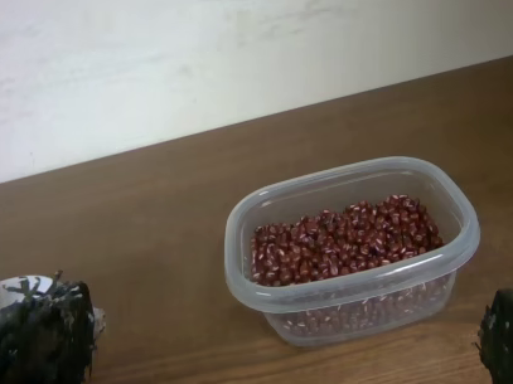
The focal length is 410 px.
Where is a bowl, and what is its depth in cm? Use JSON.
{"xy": [332, 310], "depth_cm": 24.6}
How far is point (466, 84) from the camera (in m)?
0.582
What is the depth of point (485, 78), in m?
0.585
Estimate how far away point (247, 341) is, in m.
0.293
